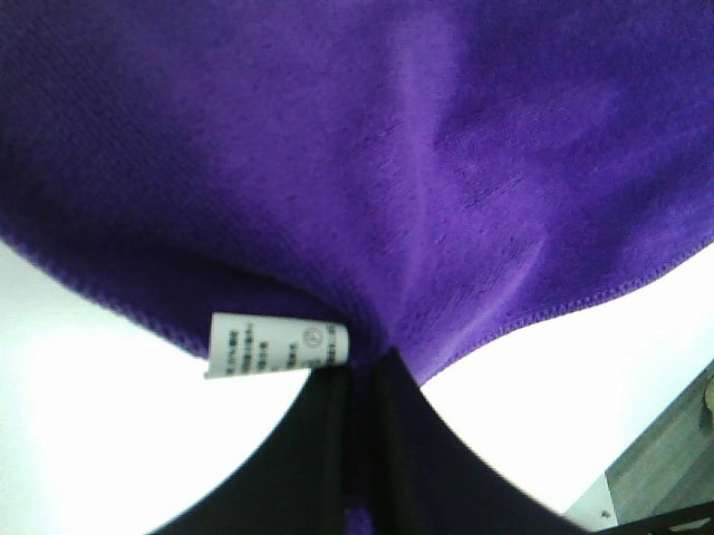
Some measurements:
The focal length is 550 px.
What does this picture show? It shows a close view of dark gripper fingers at a bunched purple fabric with a white tag, over a white surface.
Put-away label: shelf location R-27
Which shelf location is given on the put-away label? The shelf location is R-27.
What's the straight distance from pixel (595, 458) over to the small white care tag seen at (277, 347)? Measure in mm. 262 millimetres
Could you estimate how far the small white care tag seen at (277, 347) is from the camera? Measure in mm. 99 millimetres
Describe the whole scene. A purple cloth with a stitched edge is gathered at a pair of dark gripper fingers, with a small white printed tag sticking out beside them. Behind it is a bright white surface. A darker area with some partly visible items shows at the lower right.
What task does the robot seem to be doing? Handling a piece of cloth, perhaps to fold or move it.
